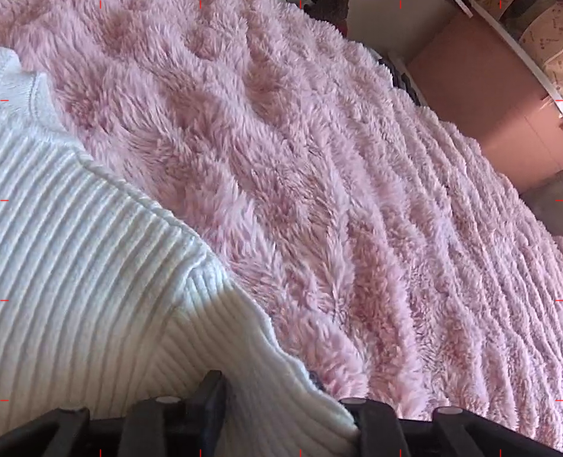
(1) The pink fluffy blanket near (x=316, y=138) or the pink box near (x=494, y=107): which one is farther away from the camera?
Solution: the pink box
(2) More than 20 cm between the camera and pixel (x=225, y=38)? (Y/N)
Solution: Y
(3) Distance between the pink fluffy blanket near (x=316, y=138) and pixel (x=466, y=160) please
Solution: approximately 50.6 cm
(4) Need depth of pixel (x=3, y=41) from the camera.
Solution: approximately 20.9 cm
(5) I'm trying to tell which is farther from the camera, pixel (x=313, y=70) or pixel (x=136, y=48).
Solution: pixel (x=313, y=70)
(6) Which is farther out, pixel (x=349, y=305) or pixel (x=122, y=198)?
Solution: pixel (x=349, y=305)
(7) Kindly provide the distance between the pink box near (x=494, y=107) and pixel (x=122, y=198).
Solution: approximately 125.3 cm
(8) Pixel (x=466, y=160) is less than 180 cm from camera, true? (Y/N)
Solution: Y
